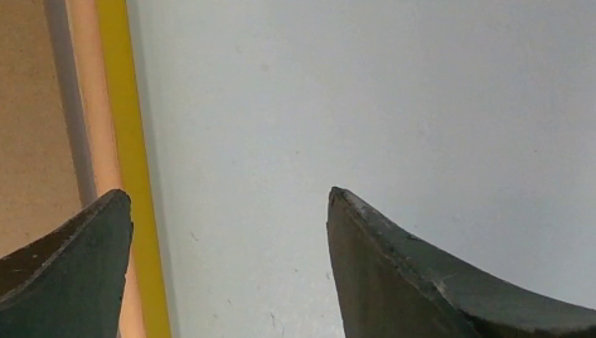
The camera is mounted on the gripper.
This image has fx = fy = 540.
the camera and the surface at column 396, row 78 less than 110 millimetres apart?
Nope

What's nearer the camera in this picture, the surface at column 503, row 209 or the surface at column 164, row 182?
The surface at column 503, row 209

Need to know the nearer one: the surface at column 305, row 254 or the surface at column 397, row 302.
The surface at column 397, row 302

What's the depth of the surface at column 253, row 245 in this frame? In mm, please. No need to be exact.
About 236 millimetres

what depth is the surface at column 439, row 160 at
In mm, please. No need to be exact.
About 200 millimetres

